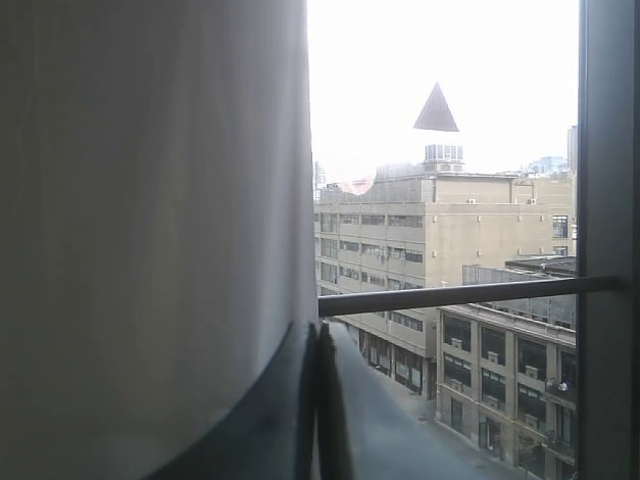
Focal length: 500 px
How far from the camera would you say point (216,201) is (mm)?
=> Depth: 732 mm.
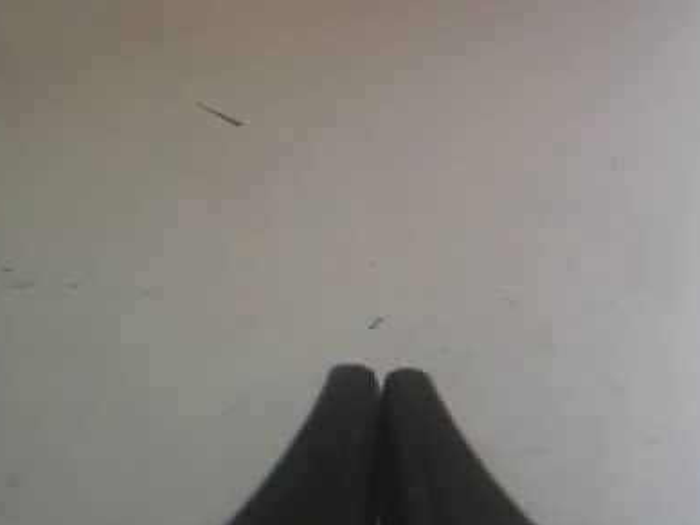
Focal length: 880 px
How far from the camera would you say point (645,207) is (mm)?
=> Depth: 380 mm.
